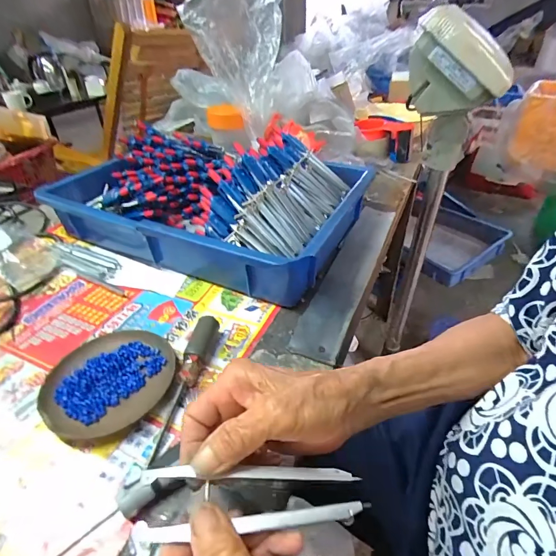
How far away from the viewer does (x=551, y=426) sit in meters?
0.181

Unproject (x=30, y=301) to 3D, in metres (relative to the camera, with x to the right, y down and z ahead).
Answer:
(-0.313, 0.029, 0.446)

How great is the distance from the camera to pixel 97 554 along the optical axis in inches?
9.17

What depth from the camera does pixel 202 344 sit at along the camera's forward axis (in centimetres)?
34.8

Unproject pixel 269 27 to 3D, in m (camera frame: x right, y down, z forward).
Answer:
(-0.016, -0.480, 0.675)

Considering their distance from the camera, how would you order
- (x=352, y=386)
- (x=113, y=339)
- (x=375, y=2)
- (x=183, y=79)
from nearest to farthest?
(x=352, y=386) → (x=113, y=339) → (x=183, y=79) → (x=375, y=2)

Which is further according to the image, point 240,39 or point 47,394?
point 240,39

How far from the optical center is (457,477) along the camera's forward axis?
244 millimetres

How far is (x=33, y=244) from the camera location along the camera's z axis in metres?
0.538

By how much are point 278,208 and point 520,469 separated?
32.9cm

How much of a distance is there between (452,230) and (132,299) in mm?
1269

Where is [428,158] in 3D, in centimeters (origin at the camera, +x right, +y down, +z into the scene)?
(31.0, -24.6, 72.6)

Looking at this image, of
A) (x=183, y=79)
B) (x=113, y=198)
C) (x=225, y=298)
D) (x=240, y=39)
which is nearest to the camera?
(x=225, y=298)

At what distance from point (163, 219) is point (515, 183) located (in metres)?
2.470

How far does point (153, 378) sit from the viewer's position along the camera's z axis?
333 mm

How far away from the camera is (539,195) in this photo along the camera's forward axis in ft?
7.196

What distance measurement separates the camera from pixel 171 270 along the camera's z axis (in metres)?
0.485

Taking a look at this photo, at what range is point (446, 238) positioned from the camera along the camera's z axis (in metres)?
1.356

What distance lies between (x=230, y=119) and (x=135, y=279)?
0.366 meters

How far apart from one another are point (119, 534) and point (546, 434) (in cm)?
27.1

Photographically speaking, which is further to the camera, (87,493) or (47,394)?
(47,394)

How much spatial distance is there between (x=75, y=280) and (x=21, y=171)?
0.638 meters
